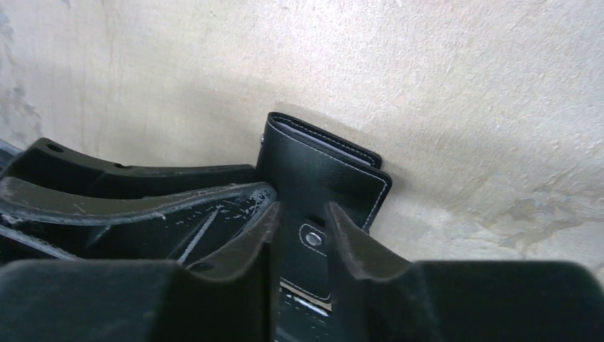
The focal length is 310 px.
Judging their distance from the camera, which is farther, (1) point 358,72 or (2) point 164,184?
(2) point 164,184

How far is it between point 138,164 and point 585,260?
1.027 ft

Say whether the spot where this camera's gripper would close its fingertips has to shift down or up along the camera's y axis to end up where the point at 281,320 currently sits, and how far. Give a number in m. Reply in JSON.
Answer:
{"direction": "down", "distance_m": 0.104}

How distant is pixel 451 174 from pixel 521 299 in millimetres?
135

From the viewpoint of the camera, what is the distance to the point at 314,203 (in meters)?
0.178

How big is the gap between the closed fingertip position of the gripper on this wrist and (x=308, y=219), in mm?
35

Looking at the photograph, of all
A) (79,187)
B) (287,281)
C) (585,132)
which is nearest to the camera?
(585,132)

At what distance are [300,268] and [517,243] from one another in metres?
0.122

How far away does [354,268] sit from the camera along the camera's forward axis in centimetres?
7.2

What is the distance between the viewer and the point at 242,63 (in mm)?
187

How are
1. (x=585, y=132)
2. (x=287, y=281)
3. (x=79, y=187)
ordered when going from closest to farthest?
(x=585, y=132) < (x=79, y=187) < (x=287, y=281)

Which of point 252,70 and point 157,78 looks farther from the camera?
point 157,78

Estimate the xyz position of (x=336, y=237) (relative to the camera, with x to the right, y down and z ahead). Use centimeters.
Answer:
(1.0, 2.0, 10.3)

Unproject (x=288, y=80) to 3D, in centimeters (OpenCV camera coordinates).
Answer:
(-1.1, -5.5, 17.8)

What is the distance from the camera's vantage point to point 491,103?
137 millimetres

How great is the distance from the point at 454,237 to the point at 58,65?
349mm

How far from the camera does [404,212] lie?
175 millimetres

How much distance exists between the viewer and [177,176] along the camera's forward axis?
185 millimetres

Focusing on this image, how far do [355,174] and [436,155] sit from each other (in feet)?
0.136

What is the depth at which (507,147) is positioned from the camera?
14.0cm

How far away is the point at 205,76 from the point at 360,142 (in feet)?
0.369

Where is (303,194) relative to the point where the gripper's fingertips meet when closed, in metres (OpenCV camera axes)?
(-0.001, -0.004, 0.029)

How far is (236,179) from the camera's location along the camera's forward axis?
0.202 meters

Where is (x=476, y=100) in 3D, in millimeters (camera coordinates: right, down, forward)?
(76, -34, 139)

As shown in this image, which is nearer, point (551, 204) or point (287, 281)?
point (551, 204)

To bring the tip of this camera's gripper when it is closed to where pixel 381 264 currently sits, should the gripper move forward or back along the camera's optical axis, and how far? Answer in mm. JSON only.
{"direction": "back", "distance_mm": 75}

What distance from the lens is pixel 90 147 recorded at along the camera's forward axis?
299mm
